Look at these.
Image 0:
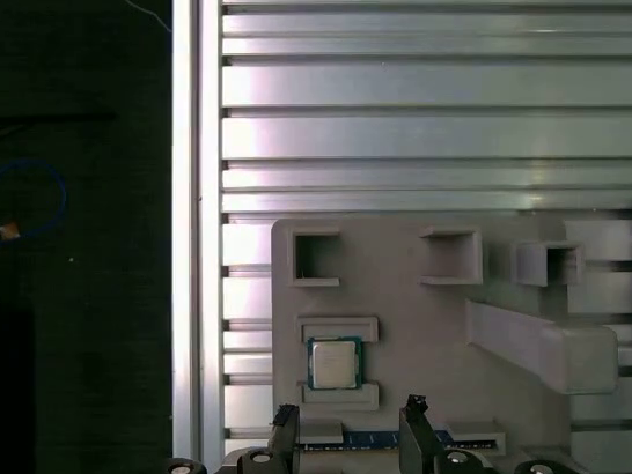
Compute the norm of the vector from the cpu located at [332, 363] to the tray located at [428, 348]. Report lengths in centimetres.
It comes to 7.3 cm.
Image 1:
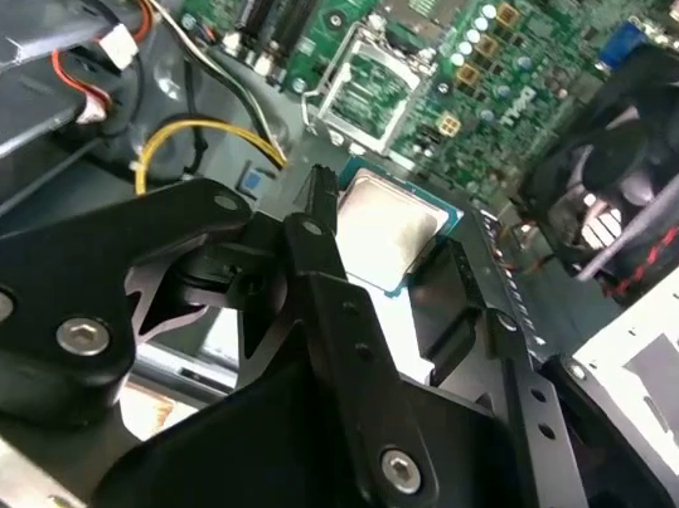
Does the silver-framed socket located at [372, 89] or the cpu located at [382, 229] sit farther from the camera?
The silver-framed socket is deeper.
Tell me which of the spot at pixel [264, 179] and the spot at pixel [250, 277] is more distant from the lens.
The spot at pixel [264, 179] lies farther out.
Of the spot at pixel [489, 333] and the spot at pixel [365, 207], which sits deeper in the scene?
The spot at pixel [365, 207] is the farther one.
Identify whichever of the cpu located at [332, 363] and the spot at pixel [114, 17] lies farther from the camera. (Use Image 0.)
the spot at pixel [114, 17]
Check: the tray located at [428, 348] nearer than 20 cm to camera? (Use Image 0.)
nope
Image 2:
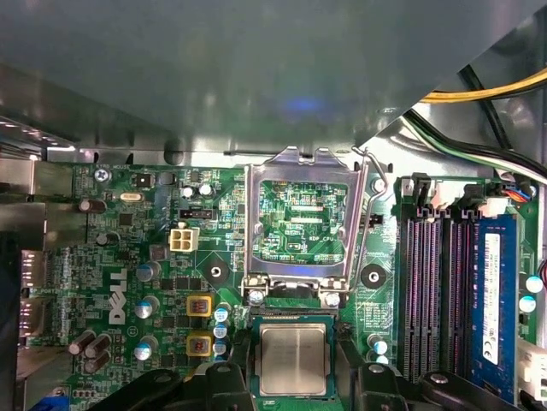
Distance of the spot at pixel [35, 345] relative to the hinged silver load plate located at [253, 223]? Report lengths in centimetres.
~11.6 cm
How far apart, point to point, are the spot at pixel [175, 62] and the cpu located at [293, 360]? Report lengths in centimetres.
Approximately 13.1 cm.
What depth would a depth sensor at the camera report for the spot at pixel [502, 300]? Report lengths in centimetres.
That's 13.6 cm.
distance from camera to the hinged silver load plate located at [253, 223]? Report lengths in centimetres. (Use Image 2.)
Close to 15.9 cm.
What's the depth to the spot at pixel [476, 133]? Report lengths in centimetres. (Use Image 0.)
Roughly 34.8 cm.
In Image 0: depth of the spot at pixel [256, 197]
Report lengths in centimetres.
34.8 cm from the camera.
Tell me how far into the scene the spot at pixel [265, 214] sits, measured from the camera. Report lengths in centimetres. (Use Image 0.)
About 34.8 cm from the camera.
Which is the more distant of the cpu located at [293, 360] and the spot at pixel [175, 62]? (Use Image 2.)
Looks like the cpu located at [293, 360].
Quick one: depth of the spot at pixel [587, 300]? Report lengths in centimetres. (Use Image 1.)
23.5 cm, roughly.
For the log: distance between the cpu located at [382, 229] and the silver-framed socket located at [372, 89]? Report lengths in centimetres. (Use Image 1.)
Roughly 18.2 cm in a straight line.
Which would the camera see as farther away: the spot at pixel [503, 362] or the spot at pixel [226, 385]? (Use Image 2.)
That's the spot at pixel [503, 362].
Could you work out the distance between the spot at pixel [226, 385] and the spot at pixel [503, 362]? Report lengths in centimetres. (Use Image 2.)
Roughly 11.2 cm.
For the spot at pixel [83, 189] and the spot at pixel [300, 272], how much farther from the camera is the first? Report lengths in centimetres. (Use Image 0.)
My estimate is 90.3 cm.
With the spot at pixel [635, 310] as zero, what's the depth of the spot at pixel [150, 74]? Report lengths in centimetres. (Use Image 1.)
Looks like 12.3 cm.
